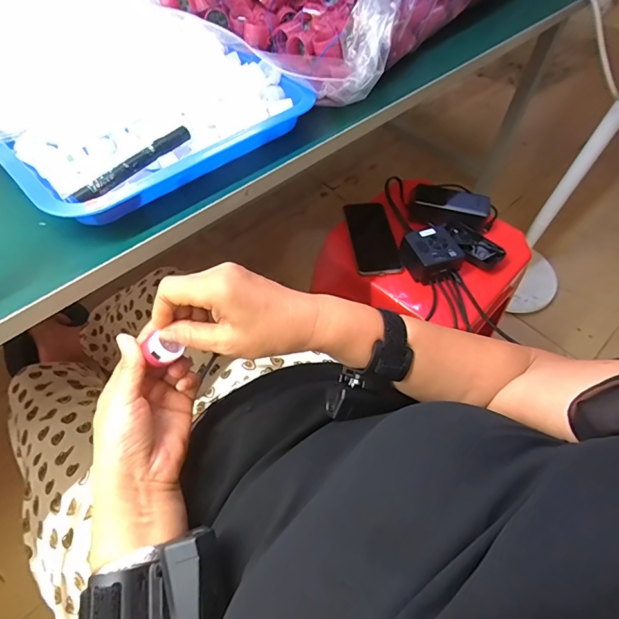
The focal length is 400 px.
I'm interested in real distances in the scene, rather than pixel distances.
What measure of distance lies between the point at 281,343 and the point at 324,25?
381 mm

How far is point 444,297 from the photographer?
63.1 cm

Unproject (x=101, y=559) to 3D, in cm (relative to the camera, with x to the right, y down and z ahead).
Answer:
(-14.0, 16.8, 27.1)

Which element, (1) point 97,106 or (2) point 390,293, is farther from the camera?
(2) point 390,293

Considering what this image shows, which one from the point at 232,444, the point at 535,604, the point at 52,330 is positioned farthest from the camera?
the point at 52,330

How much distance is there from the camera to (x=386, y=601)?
0.196 m

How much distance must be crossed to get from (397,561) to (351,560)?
25 mm

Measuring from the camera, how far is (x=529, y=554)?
0.182m

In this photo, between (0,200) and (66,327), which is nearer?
(0,200)

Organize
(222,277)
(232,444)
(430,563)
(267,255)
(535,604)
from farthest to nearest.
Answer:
1. (267,255)
2. (232,444)
3. (222,277)
4. (430,563)
5. (535,604)

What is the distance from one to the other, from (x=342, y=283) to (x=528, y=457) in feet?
1.493

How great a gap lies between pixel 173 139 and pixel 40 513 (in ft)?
1.349

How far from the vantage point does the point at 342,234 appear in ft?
2.274

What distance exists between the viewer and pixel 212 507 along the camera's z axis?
32.7 centimetres

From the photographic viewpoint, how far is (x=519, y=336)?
1143 mm

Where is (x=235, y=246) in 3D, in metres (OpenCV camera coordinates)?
(-0.238, -0.205, 1.304)

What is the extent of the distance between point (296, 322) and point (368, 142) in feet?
4.083

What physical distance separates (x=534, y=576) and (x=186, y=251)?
1170 mm

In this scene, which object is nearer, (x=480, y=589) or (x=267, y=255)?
(x=480, y=589)

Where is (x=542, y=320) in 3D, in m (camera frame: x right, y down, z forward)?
(0.669, 0.030, 1.159)

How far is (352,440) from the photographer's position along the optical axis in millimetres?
299

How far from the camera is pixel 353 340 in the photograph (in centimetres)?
32.4

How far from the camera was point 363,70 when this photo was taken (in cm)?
44.6
